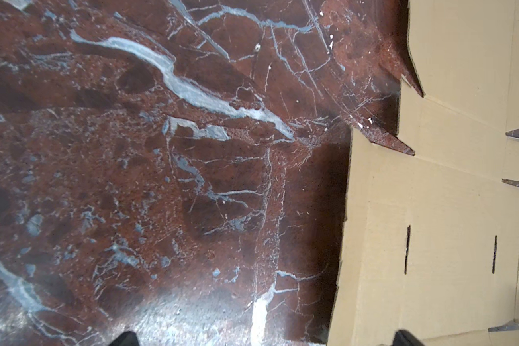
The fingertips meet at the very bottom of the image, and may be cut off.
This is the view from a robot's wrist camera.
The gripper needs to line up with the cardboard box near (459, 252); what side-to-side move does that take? right 0.186 meters
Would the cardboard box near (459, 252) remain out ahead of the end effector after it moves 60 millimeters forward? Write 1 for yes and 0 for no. 1
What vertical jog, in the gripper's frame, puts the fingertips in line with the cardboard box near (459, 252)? down 0.075 meters
